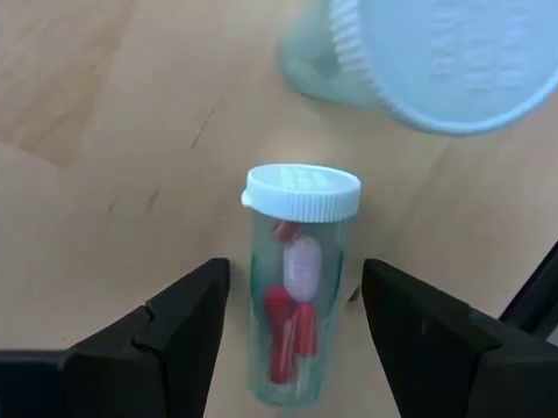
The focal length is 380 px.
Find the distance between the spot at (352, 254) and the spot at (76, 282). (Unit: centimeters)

From the spot at (352, 254) to the spot at (76, 282) it is 7.5 centimetres.

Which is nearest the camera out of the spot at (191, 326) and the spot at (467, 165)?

In the comparison between the spot at (191, 326) and the spot at (467, 165), the closer to the camera is the spot at (191, 326).

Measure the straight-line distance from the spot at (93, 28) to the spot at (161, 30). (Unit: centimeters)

The 3D distance between the spot at (93, 28) and the spot at (161, 30) comes to 1.4 centimetres.

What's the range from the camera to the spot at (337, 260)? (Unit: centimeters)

The camera sees the spot at (337, 260) at a depth of 9.6 centimetres.

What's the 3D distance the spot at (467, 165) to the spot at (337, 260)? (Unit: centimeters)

The Euclidean distance from the spot at (467, 165) to the spot at (337, 260) measures 4.5 centimetres.

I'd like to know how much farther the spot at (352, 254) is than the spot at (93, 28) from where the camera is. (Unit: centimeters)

The camera's distance to the spot at (352, 254) is greater than its distance to the spot at (93, 28) by 2.7 centimetres.

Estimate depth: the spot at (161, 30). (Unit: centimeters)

The camera is separated from the spot at (161, 30) by 8.2 centimetres.

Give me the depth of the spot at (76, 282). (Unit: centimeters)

Measured from the camera, the spot at (76, 282) is 9.6 centimetres away.

